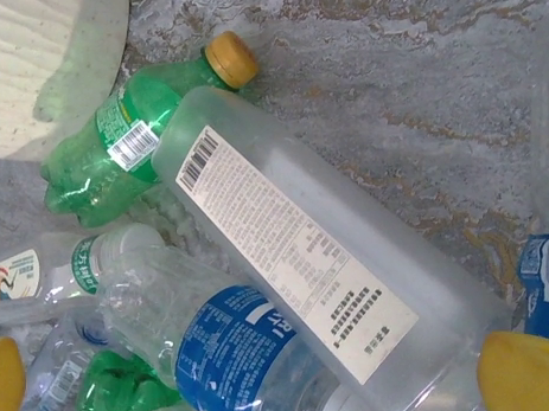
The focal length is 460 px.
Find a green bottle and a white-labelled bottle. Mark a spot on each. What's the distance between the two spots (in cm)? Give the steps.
Green bottle: pixel (99, 169), depth ≈ 27.9 cm
White-labelled bottle: pixel (44, 277), depth ≈ 30.4 cm
Offset in the image plane ≈ 8.3 cm
Depth offset = 30.4 − 27.9 = 2.5 cm
Total distance = √(offset in the image plane² + depth offset²) = √(8.3² + 2.5²) = 8.7 cm
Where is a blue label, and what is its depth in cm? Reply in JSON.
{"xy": [230, 345], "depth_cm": 19.5}
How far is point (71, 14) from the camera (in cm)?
32.3
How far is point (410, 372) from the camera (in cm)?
15.0
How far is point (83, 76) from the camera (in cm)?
34.5
